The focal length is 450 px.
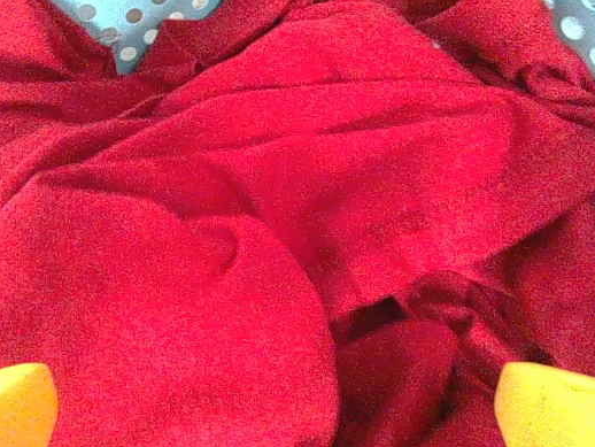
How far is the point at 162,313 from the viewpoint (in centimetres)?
11.2

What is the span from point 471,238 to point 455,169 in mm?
24

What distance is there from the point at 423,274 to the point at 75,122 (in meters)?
0.14

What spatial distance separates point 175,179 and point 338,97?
6.7 cm

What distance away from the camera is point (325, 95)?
162 millimetres

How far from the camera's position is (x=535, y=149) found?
15.3 cm

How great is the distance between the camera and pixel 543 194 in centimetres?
14.9

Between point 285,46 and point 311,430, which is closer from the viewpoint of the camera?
point 311,430

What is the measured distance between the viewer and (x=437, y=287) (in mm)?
166

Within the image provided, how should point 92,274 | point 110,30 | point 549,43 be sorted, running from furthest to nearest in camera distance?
point 110,30 → point 549,43 → point 92,274

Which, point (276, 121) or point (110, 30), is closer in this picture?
point (276, 121)

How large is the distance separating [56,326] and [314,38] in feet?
0.44

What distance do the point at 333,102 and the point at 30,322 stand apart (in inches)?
4.60

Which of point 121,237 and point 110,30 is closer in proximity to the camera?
point 121,237

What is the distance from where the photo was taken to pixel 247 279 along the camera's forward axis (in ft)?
0.38

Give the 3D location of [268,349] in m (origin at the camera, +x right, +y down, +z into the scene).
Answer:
(-0.008, 0.032, 0.115)

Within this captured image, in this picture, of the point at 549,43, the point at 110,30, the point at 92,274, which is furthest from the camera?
the point at 110,30

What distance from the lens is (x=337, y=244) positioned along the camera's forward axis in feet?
0.53

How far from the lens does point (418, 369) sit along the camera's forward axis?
142 millimetres

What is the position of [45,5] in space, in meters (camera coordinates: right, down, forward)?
(-0.097, -0.084, 0.166)

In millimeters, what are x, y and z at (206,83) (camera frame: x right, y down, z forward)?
(-35, -54, 172)

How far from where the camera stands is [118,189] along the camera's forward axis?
4.81 inches

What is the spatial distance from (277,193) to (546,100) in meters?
0.10
